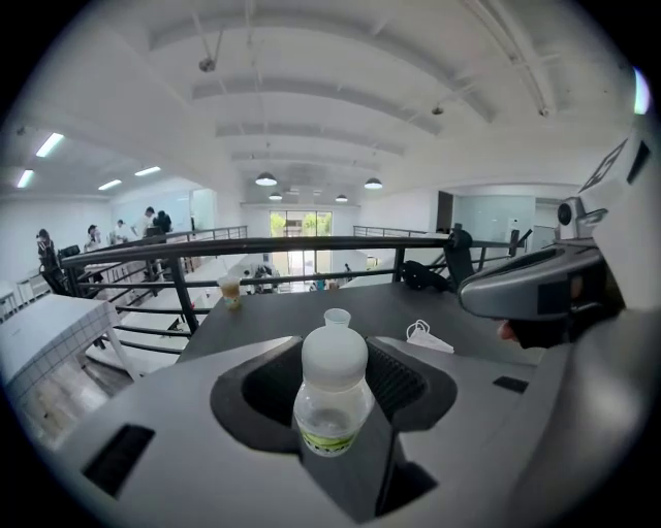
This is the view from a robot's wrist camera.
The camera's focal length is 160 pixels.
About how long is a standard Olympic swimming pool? A standard Olympic swimming pool is 50 metres long.
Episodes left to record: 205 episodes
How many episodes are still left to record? 205 episodes
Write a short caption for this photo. Gripper at a table overlooking a bright hall
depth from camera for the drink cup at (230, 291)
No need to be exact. approx. 2ft
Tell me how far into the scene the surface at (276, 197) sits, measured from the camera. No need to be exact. approx. 21ft
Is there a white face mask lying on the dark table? Yes, there is.
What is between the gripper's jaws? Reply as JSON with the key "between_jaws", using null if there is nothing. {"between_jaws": "clear plastic bottle with a white top"}
